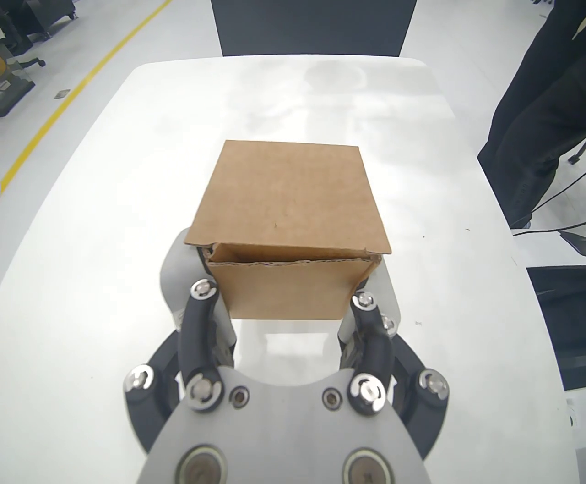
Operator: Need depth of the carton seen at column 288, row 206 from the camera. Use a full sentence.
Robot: The range from the camera to the carton seen at column 288, row 206 is 10.0 cm.
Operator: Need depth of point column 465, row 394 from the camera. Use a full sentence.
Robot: The range from the camera to point column 465, row 394 is 16.8 cm.
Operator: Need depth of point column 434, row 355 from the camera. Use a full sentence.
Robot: The range from the camera to point column 434, row 355 is 18.4 cm.
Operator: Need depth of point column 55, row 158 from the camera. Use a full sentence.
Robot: The range from the camera to point column 55, row 158 is 128.9 cm.
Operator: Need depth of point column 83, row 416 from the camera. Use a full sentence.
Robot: The range from the camera to point column 83, row 416 is 17.3 cm.
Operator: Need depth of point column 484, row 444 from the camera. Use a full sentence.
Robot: The range from the camera to point column 484, row 444 is 15.1 cm.
